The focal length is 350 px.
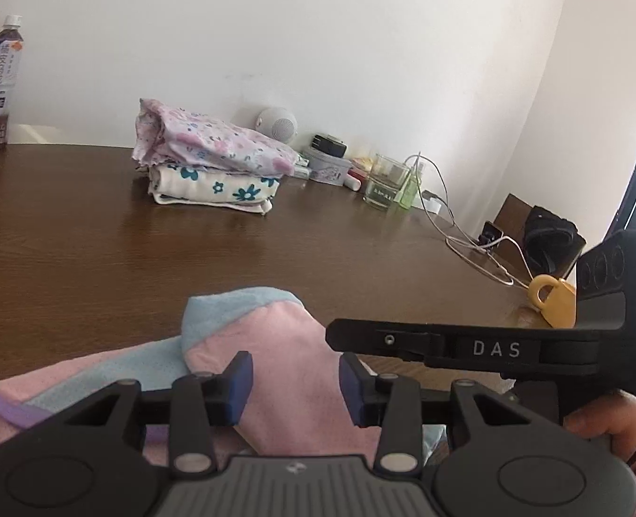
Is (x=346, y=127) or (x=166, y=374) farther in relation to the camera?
(x=346, y=127)

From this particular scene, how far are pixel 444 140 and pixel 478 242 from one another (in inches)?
16.54

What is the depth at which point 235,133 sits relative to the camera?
1.287 feet

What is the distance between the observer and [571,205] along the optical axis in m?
1.294

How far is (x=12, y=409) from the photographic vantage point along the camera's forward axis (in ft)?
0.345

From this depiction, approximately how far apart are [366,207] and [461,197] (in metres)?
0.845

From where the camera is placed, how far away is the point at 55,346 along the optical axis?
0.513ft

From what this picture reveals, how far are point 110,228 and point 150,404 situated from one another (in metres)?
0.263

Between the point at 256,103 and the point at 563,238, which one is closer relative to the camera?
the point at 256,103

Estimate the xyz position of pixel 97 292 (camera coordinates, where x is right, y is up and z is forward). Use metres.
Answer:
(-0.156, -0.022, 0.212)

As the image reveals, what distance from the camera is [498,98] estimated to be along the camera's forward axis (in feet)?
3.823

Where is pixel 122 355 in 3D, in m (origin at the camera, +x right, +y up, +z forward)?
(-0.110, -0.054, 0.170)

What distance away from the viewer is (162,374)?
0.172 m

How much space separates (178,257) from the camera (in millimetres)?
292

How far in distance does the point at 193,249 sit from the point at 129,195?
0.137m

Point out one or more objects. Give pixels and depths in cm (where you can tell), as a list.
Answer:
- glass (384,184)
- brown table (61,257): 22.5 cm
- pink garment (278,342)

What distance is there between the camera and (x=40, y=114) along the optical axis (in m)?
0.409

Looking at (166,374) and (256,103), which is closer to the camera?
(166,374)
